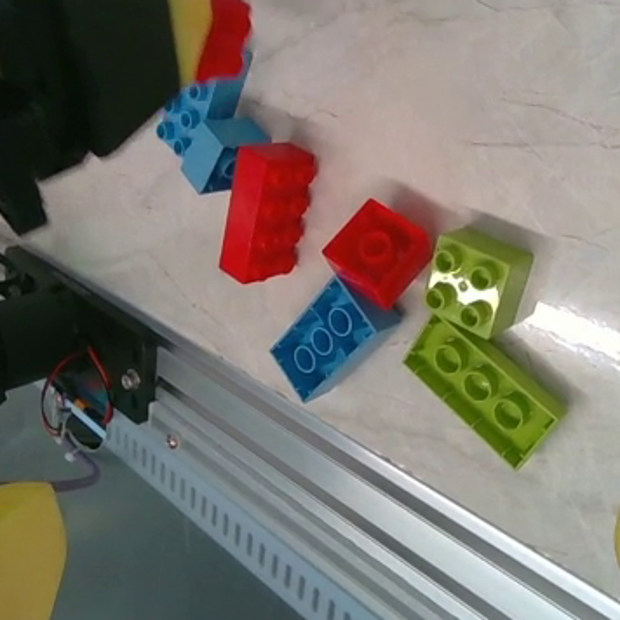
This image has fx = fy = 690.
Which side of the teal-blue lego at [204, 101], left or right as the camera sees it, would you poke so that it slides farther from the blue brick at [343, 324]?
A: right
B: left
A
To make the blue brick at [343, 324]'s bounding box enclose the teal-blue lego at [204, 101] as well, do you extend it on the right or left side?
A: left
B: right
A
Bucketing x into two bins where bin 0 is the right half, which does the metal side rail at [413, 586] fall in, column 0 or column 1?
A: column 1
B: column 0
B
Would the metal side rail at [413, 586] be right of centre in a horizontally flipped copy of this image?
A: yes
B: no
B
